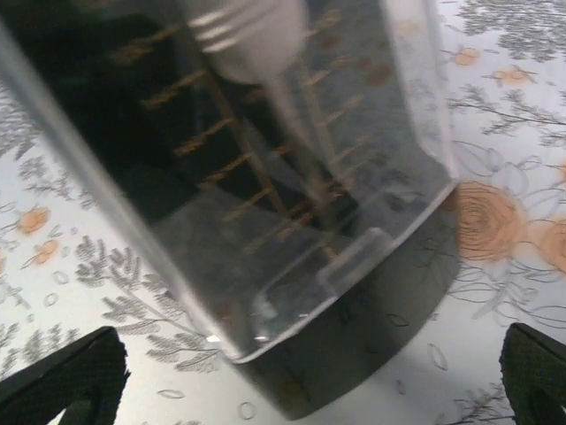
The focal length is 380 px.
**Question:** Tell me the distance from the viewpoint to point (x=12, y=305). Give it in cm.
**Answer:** Its depth is about 19.7 cm.

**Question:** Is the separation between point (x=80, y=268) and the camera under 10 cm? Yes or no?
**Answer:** no

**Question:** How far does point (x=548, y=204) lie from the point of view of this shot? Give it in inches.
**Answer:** Depth: 6.1 in.

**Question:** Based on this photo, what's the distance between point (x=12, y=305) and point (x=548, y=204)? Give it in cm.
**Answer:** The distance is about 25.7 cm.

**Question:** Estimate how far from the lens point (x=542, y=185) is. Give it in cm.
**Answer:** Roughly 15.9 cm from the viewpoint.

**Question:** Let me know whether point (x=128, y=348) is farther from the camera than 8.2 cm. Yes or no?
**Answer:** yes

